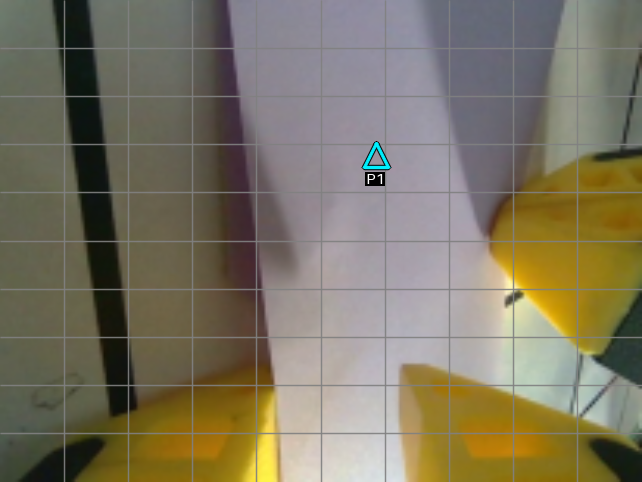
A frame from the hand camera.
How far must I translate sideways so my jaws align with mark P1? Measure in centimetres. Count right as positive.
+0.7
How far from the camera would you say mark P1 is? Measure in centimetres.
10.0
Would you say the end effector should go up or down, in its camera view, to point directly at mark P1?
up
